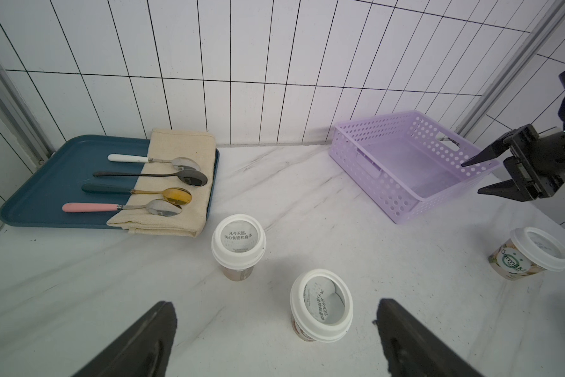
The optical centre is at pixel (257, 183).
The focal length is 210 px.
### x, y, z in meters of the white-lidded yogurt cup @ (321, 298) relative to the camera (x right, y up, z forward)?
[0.061, -0.120, 0.246]

